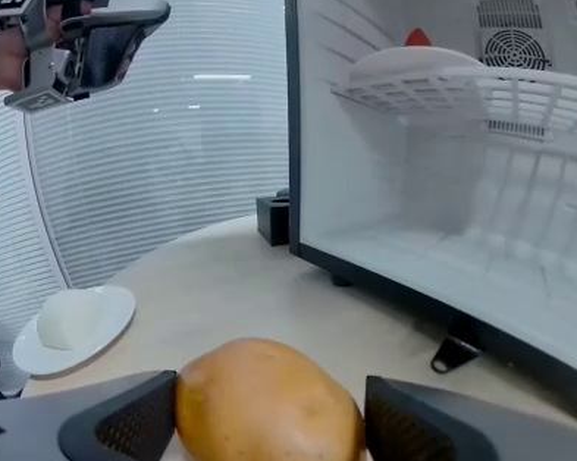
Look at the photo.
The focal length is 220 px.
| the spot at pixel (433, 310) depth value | 0.156 m |
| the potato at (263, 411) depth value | 0.052 m |
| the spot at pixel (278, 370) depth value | 0.065 m |
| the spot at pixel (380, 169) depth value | 0.321 m |
